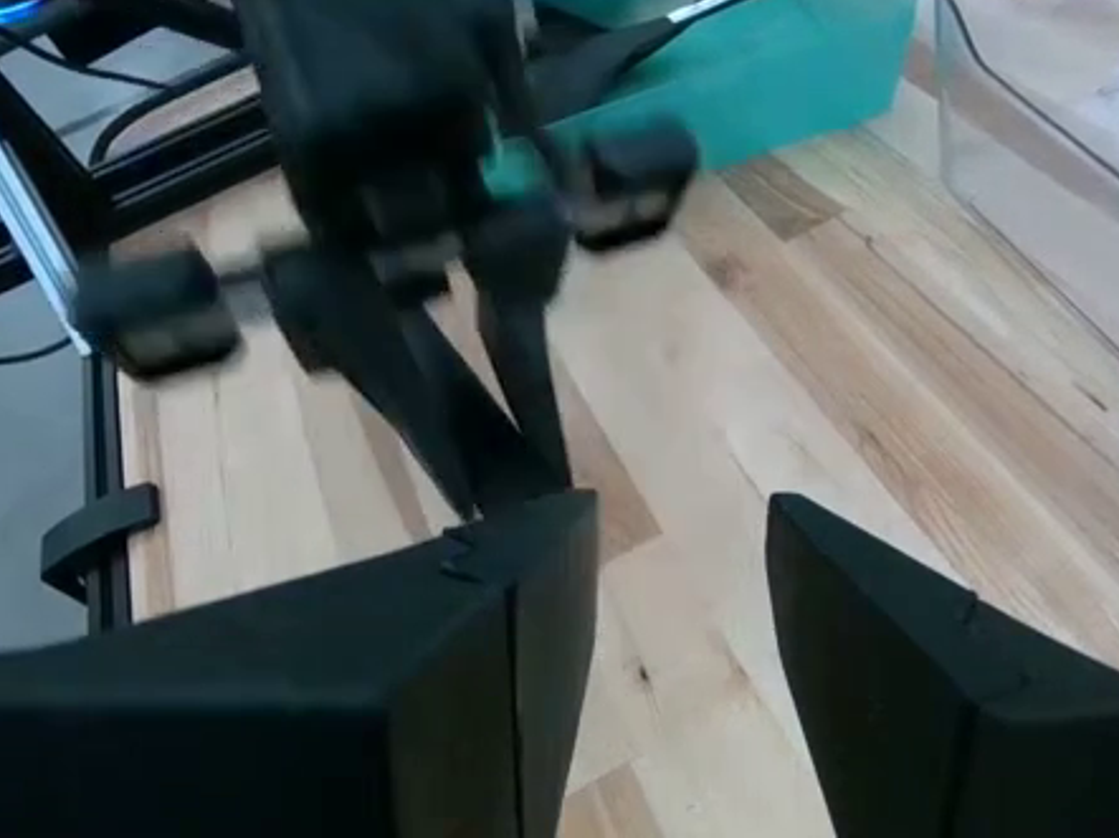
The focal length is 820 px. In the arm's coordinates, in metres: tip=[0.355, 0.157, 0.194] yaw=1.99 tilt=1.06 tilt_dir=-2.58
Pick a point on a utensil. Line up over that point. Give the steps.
Utensil: at (484, 408)
Going straight down, the gripper lands at: (796, 835)
Gap right in the image ≈ -0.065 m
Gap up in the image ≈ 0.087 m
Image right, in the arm's axes = (cos(yaw), sin(yaw)) = (cos(1.99), sin(1.99)) = (-0.407, 0.913)
Image up, in the arm's axes = (-sin(yaw), cos(yaw)) = (-0.913, -0.407)
Move = gap right × image right + gap up × image up = -0.065 × (-0.407, 0.913) + 0.087 × (-0.913, -0.407) = (-0.053, -0.095) m
New position = tip + move = (0.355, 0.157) + (-0.053, -0.095) = (0.302, 0.062) m
Distance to move = √((-0.053)² + (-0.095)²) = 0.109 m
Lined up to begin with (within 0.02 m)? 0.109 ≥ 0.02, so no
